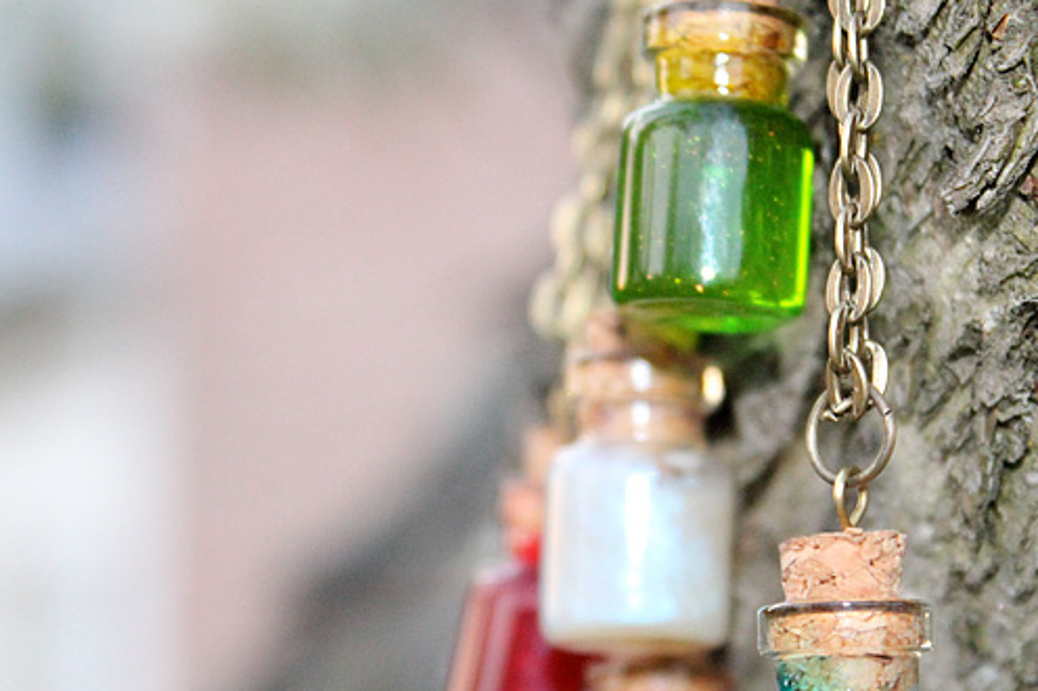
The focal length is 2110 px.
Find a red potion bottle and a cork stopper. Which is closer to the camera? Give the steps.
Red potion bottle: pixel (515, 658), depth ≈ 16.1 cm
Cork stopper: pixel (848, 608), depth ≈ 13.1 cm
Compare the depths: 13.1 < 16.1
Answer: cork stopper
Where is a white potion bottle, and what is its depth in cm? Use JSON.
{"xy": [637, 507], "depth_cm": 14.9}
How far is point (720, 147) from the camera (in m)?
0.14
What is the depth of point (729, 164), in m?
0.14
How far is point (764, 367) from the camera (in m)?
0.15
